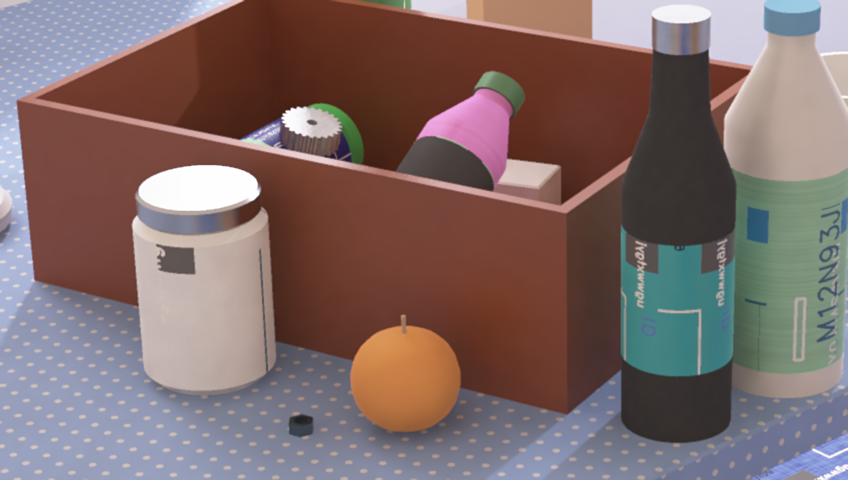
Operator: the depth at the jar seen at 204,280?
a. 2.66 m b. 1.35 m
Robot: b.
Operator: The bottle seen at 678,247 — depth?
a. 1.27 m b. 0.84 m
Robot: a.
Operator: Distance of the nut seen at 301,425 from the lens?
a. 1.33 m b. 0.65 m
Robot: a.
Operator: So how far away from us is the spot at 150,228 in this picture?
a. 0.64 m b. 0.14 m c. 1.35 m d. 0.30 m
Robot: c.
Operator: Depth reading at the spot at 350,105?
a. 1.68 m b. 0.45 m c. 0.86 m
Robot: a.
Operator: What distance separates the spot at 631,61 from the camera?
a. 0.94 m b. 4.17 m c. 2.54 m d. 1.54 m
Robot: d.
